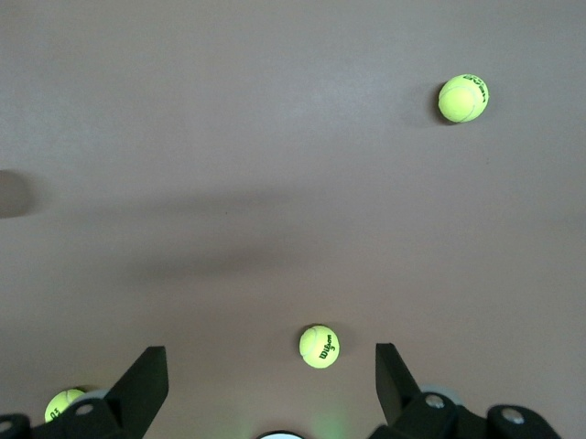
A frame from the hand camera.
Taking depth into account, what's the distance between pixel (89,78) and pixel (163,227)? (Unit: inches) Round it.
10 inches.
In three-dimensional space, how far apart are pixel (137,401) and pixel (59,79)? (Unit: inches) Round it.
23 inches.
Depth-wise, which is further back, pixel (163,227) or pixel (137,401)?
Pixel (163,227).
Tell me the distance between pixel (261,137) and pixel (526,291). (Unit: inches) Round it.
21 inches.
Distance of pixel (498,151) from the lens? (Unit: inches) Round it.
22 inches.
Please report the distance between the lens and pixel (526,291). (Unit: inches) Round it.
24 inches.
